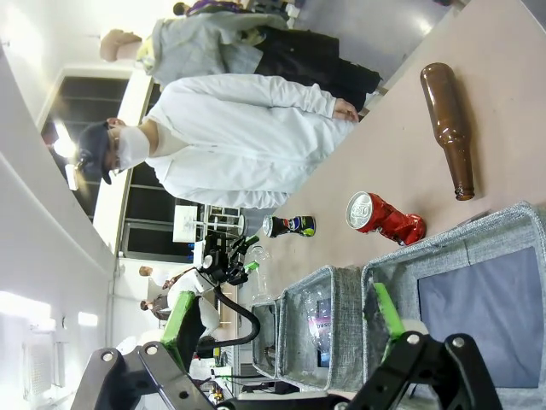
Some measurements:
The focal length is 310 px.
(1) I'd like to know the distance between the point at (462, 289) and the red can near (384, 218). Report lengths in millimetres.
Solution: roughly 145 mm
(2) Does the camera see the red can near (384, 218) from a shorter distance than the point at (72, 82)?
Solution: yes
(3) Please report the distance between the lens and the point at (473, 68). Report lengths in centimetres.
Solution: Somewhere near 33.5 cm.
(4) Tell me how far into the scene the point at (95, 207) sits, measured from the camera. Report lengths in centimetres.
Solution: Somewhere near 535.7 cm.
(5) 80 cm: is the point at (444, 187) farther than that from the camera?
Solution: no
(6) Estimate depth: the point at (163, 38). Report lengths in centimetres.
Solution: The point at (163, 38) sits about 110.4 cm away.
